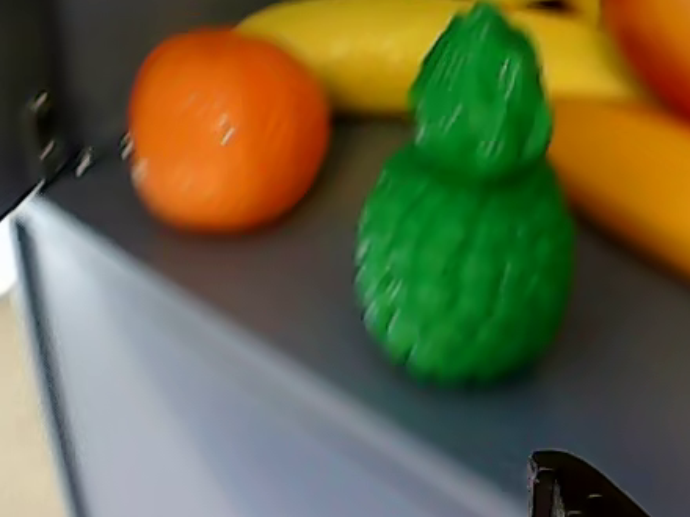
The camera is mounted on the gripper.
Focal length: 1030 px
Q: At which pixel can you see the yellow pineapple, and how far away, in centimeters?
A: This image doesn't seem to have a yellow pineapple in it.
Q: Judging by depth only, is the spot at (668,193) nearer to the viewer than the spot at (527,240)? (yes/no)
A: No.
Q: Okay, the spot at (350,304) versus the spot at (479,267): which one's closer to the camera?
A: The spot at (479,267) is in front.
